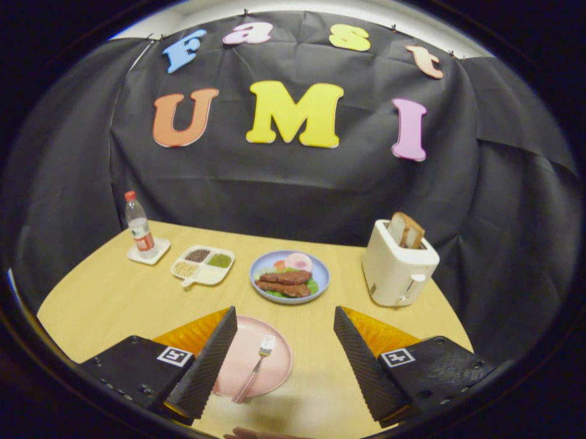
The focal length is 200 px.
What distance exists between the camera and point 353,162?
68.8 cm

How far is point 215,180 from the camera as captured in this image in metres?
0.730

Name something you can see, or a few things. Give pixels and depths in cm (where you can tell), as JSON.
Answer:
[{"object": "desk", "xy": [104, 299]}, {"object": "pink plate", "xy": [275, 366], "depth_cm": 23.8}]

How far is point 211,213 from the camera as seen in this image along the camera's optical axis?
0.791 meters

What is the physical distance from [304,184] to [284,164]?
4.41 inches

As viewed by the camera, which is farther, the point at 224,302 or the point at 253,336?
the point at 224,302

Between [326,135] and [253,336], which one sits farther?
[326,135]

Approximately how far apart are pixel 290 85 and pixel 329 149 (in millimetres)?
331

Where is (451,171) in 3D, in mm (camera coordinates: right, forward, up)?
(719, 647, 260)

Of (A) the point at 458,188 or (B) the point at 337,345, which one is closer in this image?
(B) the point at 337,345

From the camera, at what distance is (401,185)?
711 mm

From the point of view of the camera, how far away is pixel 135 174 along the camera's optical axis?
70.4cm

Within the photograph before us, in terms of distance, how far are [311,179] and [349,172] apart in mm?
148

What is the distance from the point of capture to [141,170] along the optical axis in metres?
0.697

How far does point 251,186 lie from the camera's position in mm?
740

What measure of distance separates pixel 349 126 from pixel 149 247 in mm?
814

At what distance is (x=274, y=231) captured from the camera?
820mm

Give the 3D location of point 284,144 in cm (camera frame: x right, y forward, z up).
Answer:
(-3.2, 67.0, 31.3)
